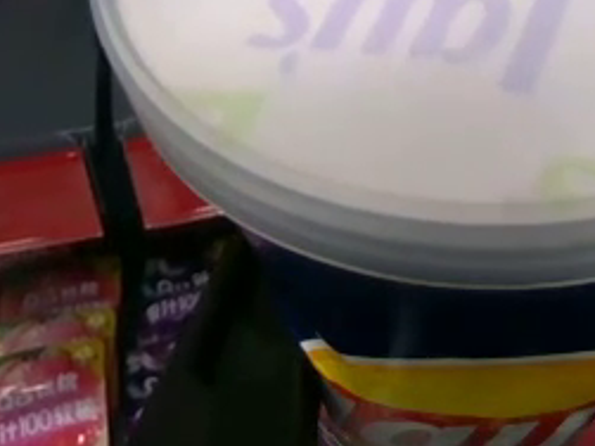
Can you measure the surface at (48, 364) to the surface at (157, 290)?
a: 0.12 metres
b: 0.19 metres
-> a
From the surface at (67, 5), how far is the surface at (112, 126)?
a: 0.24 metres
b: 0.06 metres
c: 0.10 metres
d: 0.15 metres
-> c
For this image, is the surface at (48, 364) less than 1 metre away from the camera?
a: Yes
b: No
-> a
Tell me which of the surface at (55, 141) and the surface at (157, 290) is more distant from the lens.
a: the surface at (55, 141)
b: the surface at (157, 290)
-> b
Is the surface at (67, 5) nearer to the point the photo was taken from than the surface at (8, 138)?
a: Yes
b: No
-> b
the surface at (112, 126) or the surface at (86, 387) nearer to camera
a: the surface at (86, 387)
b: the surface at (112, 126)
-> b
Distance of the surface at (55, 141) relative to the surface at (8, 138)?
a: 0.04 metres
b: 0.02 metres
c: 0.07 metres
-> b
